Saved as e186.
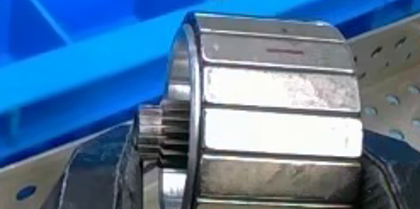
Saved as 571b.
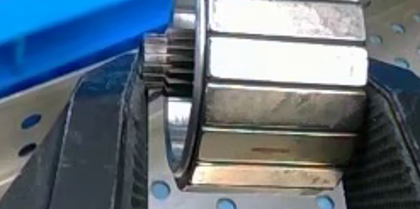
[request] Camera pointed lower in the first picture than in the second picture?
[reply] no
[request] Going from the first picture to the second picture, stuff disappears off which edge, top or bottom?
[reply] top
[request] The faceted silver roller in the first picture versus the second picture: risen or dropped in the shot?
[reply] dropped
